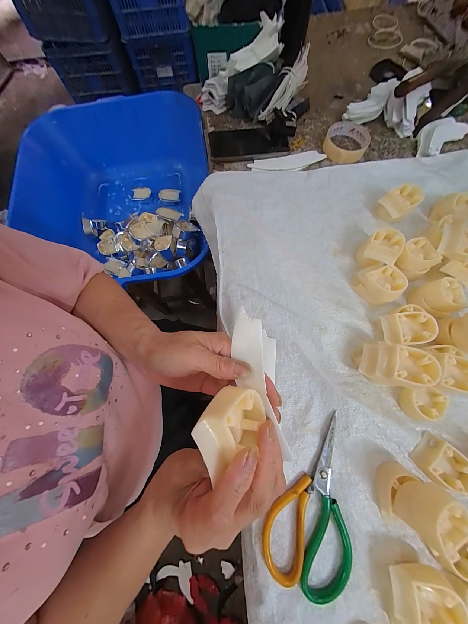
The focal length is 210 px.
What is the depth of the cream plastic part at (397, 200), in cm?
36.4
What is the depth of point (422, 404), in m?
0.27
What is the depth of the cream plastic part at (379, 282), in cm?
32.3
